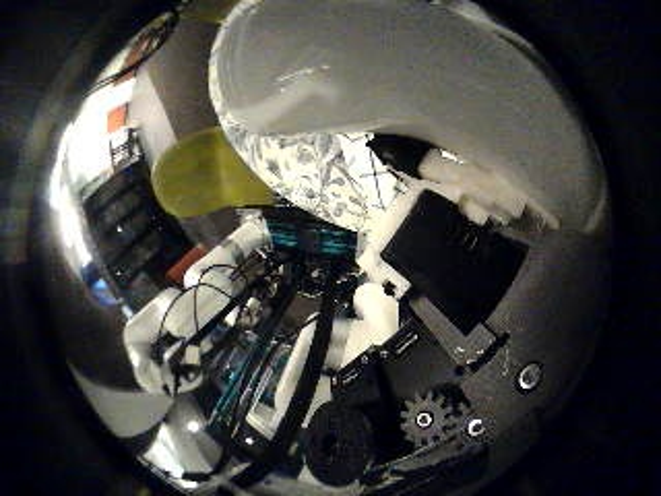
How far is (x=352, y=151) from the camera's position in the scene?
8.82 inches

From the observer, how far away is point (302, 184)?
345 mm

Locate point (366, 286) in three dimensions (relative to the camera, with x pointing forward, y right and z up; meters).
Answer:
(0.313, 0.078, -0.087)

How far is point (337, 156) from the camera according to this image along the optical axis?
0.282 m

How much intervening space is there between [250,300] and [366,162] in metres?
0.634

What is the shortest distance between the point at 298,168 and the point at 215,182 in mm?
748

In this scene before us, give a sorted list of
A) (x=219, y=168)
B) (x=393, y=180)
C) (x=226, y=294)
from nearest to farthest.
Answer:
(x=393, y=180) < (x=226, y=294) < (x=219, y=168)

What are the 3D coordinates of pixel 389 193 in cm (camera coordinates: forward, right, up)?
(22.5, 9.3, 7.7)

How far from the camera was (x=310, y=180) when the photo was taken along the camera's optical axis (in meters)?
0.332

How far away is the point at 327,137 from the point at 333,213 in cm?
16.6

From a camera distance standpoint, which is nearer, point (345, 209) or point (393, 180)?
point (393, 180)

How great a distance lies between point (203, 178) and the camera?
67.6 centimetres

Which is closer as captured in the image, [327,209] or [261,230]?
[327,209]

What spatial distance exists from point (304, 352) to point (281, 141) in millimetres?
398

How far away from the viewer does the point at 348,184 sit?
31.1 centimetres

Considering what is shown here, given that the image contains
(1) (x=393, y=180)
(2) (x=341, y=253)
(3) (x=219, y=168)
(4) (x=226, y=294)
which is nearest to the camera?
(1) (x=393, y=180)

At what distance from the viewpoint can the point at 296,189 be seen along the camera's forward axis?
1.167 feet

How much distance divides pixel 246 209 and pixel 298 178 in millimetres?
304

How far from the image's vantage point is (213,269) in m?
0.353

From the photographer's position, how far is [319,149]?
28.5 centimetres

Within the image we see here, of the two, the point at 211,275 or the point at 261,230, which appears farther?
the point at 261,230

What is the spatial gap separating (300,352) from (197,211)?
92.4 cm

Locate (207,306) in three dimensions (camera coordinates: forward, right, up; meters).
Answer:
(0.305, -0.293, -0.153)
